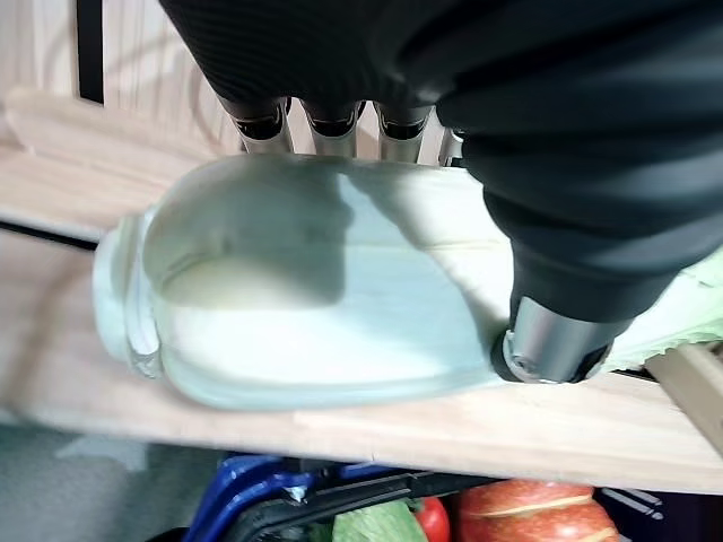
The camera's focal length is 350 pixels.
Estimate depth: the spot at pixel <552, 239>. 6.2 cm.
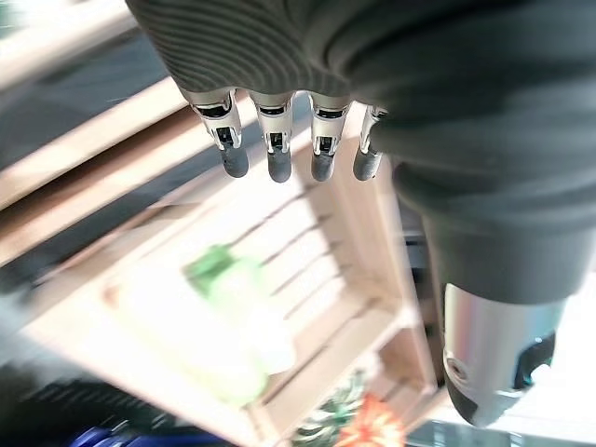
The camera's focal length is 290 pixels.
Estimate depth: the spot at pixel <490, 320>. 7.3 cm.
